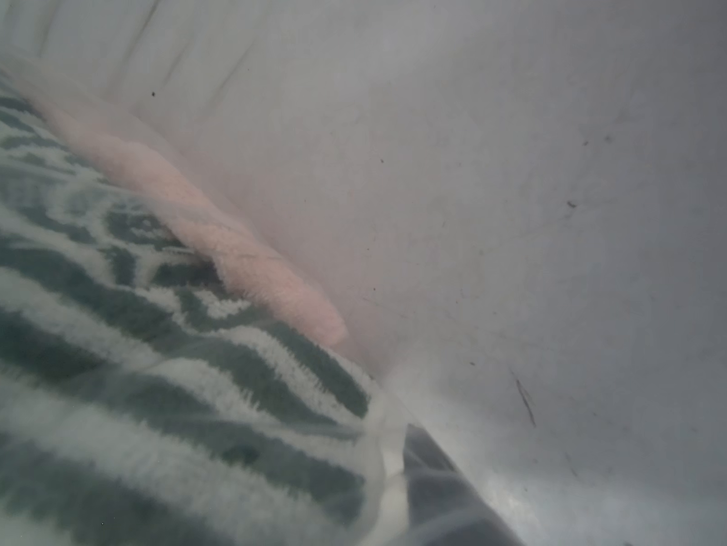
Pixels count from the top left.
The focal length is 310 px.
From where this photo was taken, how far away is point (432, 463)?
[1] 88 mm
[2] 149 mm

1

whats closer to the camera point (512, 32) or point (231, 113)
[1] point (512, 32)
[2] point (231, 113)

1

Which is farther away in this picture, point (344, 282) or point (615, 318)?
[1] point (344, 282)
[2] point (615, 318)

1

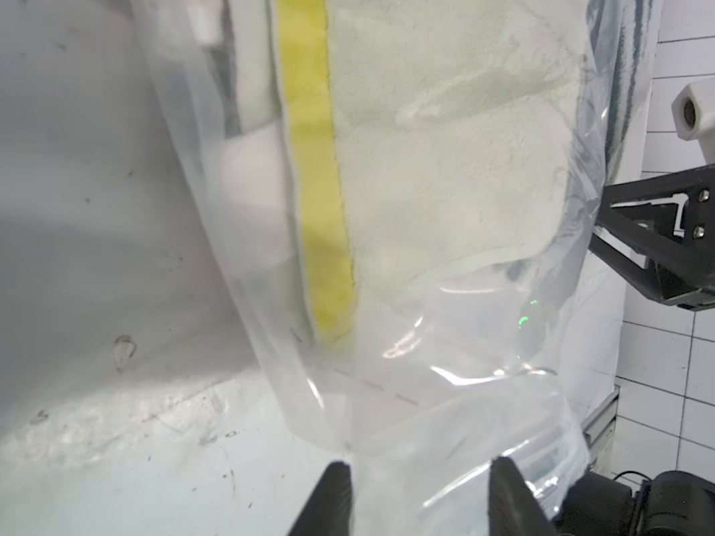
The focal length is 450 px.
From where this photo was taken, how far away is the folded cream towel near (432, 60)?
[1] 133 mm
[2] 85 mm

1

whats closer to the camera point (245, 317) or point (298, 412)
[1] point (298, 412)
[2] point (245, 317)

2

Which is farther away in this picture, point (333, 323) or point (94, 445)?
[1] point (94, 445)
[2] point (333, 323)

2

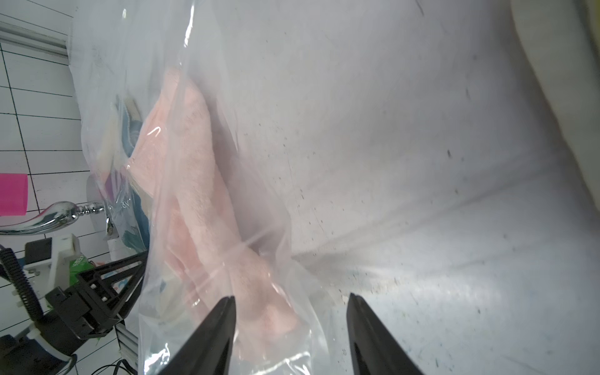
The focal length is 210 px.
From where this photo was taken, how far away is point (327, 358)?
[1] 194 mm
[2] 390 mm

1

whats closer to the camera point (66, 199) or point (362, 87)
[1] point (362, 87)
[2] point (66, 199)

1

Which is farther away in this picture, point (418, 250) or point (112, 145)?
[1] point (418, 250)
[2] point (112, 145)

2

